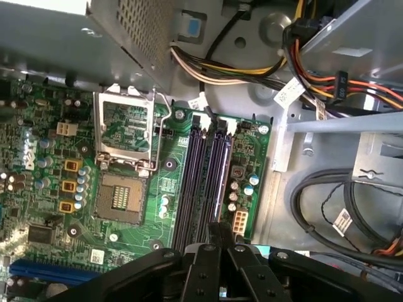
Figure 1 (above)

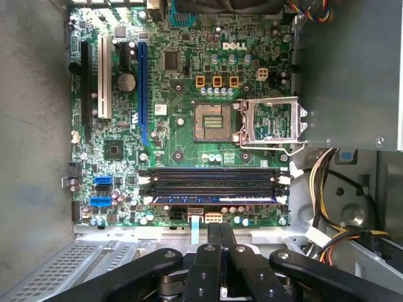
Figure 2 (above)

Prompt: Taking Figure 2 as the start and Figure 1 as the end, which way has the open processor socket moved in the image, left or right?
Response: Left

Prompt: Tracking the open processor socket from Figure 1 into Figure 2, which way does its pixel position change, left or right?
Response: Right

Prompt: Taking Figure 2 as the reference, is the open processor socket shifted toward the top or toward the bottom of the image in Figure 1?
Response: Toward the bottom

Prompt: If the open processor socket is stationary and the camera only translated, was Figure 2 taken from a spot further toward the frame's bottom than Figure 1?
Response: Yes

